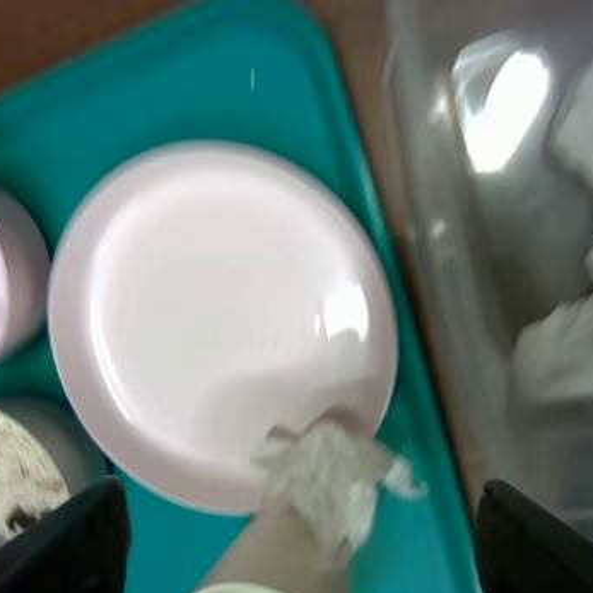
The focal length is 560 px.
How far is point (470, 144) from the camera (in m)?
0.237
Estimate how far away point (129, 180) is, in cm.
27.4
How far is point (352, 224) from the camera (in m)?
0.244
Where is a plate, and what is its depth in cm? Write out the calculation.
Pixel: (223, 313)
Edges: (120, 168), (287, 426)
Apparent size = √((287 − 120)² + (426 − 168)²) = 307 px
Physical size ≈ 15.5 cm
Distance = focal length × physical size / apparent size = 560 × 15.5 / 307 = 28.3 cm
